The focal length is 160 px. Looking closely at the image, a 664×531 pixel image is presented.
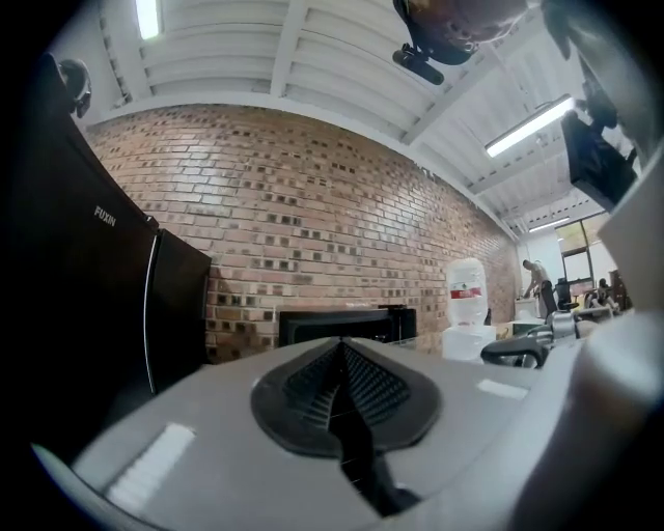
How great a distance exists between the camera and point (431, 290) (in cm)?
110.8

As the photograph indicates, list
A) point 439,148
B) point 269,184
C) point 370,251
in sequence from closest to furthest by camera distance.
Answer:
point 269,184 < point 370,251 < point 439,148

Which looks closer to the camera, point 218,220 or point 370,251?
point 218,220

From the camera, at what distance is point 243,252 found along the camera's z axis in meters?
0.68

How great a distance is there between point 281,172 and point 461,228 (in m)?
1.94

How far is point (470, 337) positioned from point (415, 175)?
1.47 meters

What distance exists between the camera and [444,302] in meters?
1.16

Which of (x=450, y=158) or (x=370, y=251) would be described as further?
(x=450, y=158)

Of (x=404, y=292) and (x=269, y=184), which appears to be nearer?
(x=269, y=184)

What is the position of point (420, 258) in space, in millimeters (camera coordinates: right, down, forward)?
(670, -37, 1121)

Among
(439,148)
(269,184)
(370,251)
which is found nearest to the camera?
(269,184)

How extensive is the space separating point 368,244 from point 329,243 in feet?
0.86

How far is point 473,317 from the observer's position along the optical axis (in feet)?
2.38

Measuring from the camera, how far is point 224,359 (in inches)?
22.02

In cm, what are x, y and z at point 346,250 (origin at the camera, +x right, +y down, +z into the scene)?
(6.8, -7.5, 88.9)

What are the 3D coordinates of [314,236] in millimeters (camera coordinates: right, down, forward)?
(-103, -144, 832)

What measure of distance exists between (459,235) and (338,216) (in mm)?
1472

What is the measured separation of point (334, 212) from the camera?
90.7cm

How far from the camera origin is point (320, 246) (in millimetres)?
834

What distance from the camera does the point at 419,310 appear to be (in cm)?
102.5

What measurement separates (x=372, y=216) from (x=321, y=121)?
36.77 inches

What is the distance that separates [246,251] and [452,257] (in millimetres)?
1705

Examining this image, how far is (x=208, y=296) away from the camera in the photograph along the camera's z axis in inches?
23.20
